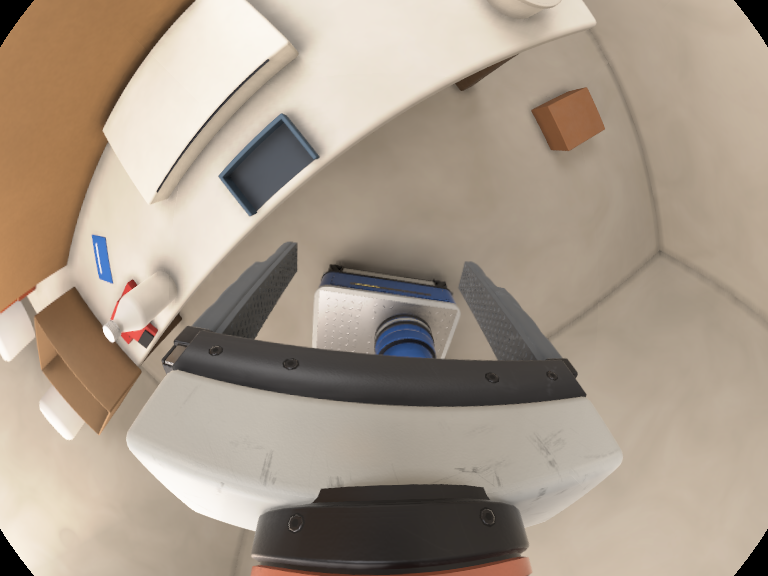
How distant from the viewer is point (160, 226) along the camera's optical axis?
0.383m

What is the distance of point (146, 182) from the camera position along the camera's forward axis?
296 mm

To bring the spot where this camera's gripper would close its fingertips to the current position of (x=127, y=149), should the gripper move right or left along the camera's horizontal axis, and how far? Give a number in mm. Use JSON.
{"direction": "left", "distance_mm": 421}

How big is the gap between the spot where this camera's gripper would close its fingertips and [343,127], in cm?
24.8

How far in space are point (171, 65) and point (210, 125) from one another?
13.7cm

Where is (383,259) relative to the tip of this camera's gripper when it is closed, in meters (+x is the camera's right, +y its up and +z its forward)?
(0.000, 0.105, 0.959)

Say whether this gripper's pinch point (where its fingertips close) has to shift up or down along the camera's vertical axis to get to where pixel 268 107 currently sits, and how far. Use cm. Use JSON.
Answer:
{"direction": "up", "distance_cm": 24.6}

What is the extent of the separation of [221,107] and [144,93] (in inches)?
6.70

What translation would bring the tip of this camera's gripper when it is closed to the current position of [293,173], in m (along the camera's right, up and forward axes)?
(-0.130, 0.150, 0.153)

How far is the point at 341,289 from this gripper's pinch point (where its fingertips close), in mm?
735

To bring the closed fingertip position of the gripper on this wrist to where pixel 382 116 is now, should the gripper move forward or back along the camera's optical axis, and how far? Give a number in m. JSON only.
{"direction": "forward", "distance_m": 0.121}

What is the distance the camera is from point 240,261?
45.54 inches

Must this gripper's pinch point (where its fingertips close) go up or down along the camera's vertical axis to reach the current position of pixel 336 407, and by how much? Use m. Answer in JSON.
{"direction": "down", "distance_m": 0.045}

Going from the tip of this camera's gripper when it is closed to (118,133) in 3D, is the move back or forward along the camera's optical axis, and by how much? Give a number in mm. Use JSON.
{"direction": "forward", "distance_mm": 41}

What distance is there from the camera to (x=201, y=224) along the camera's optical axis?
0.387 m

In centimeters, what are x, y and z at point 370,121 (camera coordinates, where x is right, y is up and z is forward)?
(-1.9, 23.1, 33.1)

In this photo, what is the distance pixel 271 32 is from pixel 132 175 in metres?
0.313

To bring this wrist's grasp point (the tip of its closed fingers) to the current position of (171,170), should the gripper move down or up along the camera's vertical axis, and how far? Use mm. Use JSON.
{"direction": "up", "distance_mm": 157}

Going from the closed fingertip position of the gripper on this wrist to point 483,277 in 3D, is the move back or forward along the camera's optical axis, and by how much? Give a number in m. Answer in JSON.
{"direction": "back", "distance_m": 0.029}

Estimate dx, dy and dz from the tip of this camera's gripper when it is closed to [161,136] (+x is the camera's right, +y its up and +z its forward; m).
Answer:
(-0.330, 0.209, 0.060)
